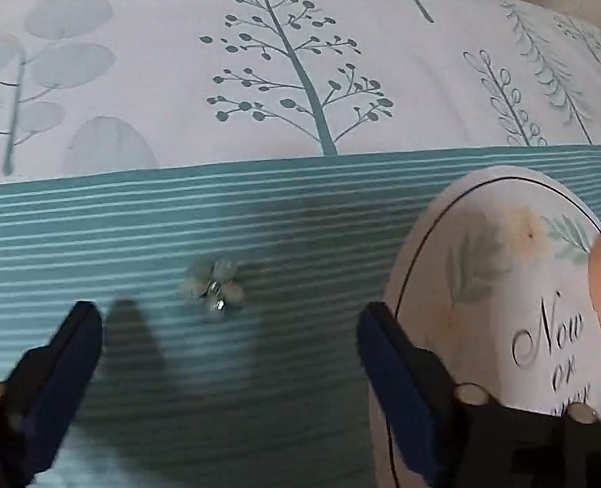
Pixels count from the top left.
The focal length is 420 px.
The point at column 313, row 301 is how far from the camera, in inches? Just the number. 5.7
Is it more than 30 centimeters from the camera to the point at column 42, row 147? No.
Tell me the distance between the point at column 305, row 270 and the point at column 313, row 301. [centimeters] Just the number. 1.1
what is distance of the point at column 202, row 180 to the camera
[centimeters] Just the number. 14.8
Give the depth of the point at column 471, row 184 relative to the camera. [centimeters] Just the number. 18.5
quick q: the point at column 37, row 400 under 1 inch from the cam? No.
